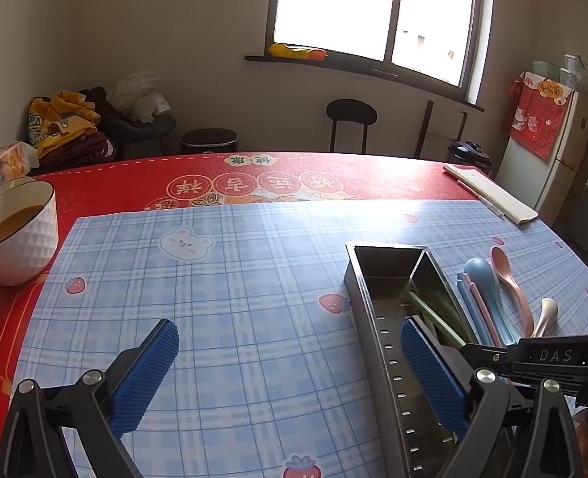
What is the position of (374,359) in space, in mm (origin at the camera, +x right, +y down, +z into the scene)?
(60, 89, 184)

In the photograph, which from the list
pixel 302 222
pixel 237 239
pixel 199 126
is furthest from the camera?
pixel 199 126

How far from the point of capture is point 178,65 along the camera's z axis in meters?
0.905

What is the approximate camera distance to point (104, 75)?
79.7cm

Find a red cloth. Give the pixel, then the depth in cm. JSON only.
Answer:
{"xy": [245, 176], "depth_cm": 45.1}

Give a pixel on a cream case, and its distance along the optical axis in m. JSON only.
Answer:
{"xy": [491, 194], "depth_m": 0.533}

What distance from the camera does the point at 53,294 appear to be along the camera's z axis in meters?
0.203

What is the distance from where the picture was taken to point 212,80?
3.255ft

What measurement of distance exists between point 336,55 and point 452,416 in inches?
58.59

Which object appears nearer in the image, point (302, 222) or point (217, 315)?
point (217, 315)

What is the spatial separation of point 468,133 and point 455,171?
1.327 meters

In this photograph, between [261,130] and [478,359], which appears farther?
[261,130]

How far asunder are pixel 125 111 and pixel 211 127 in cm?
43.0

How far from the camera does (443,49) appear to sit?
4.170 ft

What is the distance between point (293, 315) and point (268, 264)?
0.228ft

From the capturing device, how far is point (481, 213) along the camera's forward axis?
1.523 ft

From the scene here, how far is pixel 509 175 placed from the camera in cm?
149.8

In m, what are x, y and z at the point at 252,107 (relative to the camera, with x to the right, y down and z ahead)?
(-0.183, -0.587, 1.117)

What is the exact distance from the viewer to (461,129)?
146.9cm

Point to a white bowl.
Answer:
[17,234]
